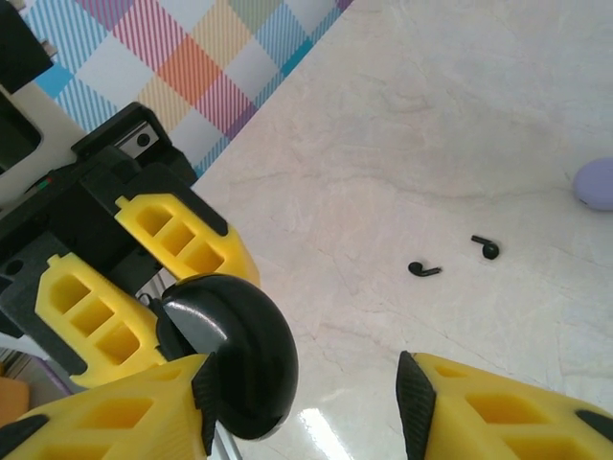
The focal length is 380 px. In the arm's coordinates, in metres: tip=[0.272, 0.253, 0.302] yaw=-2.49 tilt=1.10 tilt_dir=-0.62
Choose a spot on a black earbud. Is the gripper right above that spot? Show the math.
Black earbud: at (490, 248)
Where the gripper would land: (486, 435)
Offset right in the picture ≈ 0.045 m
Offset up in the picture ≈ 0.158 m
Picture right, in the arm's axes = (cos(yaw), sin(yaw)) = (cos(-2.49), sin(-2.49)) = (-0.795, -0.606)
Picture up, in the arm's axes = (-sin(yaw), cos(yaw)) = (0.606, -0.795)
Move = offset right × picture right + offset up × picture up = 0.045 × (-0.795, -0.606) + 0.158 × (0.606, -0.795) = (0.060, -0.153) m
Goal = tip + move = (0.272, 0.253) + (0.060, -0.153) = (0.332, 0.100) m
Length of the move = √(0.060² + (-0.153)²) = 0.164 m
Lined up (within 0.02 m)? 0.164 ≥ 0.02, so no
